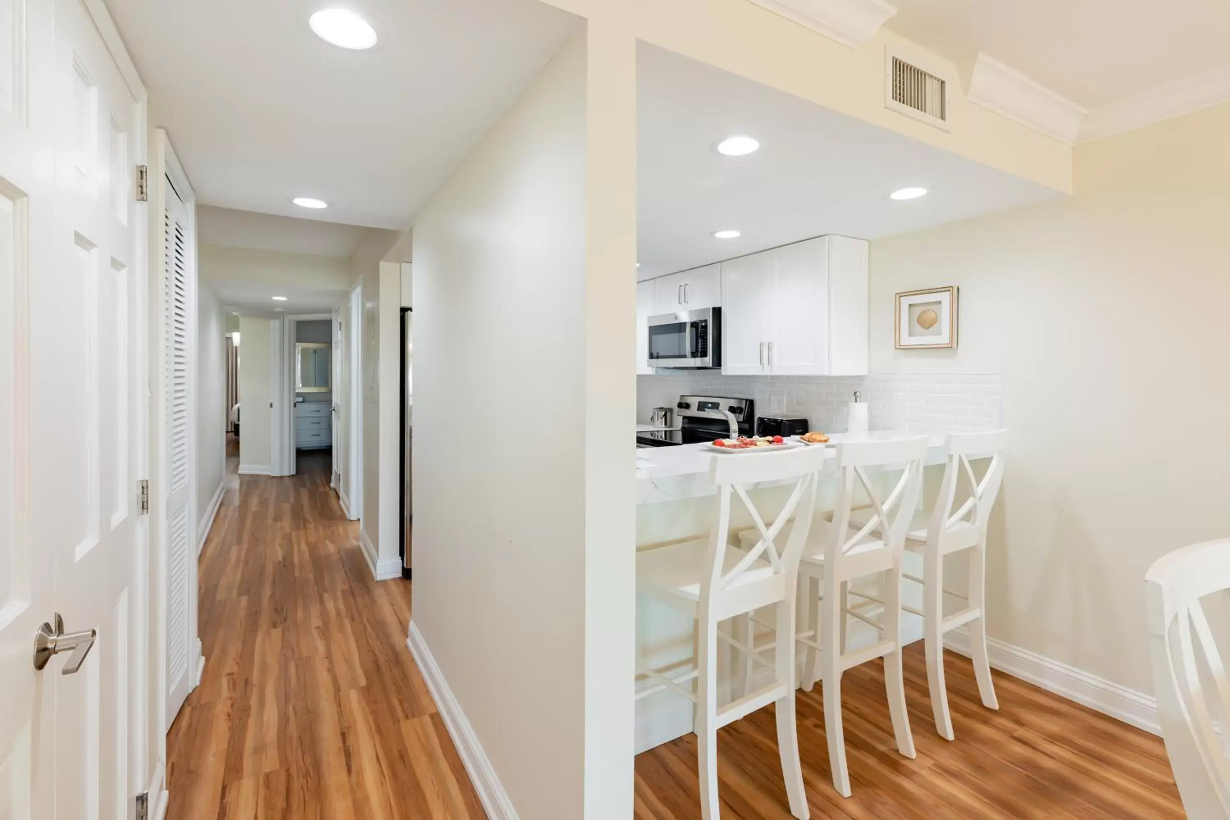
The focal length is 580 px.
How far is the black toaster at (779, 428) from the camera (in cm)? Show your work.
Endpoints: (756, 426), (809, 428)
Actual size ≈ 33.4 cm
Size in pixels = √((809 − 756)² + (428 − 426)²) = 53 px
Depth = focal length × actual size / size in pixels = 580 × 33.4 / 53 = 365.5 cm
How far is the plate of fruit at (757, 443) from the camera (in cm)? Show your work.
Endpoints: (708, 449), (806, 443)
Actual size ≈ 43.3 cm
Size in pixels = √((806 − 708)² + (449 − 443)²) = 98 px
Depth = focal length × actual size / size in pixels = 580 × 43.3 / 98 = 256.3 cm
